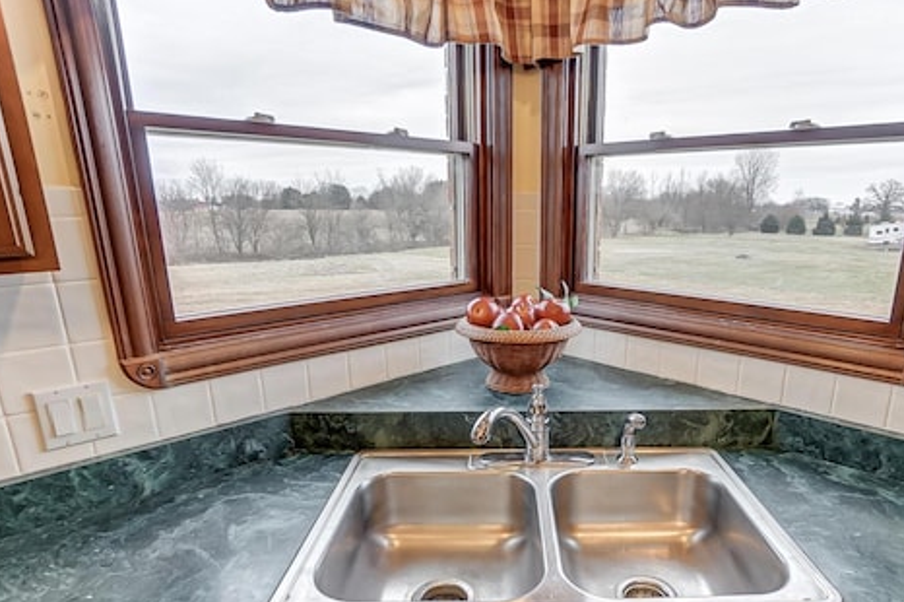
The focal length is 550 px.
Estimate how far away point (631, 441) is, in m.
1.22
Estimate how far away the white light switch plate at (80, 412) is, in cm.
95.8
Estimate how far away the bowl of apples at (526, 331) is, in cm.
131.5
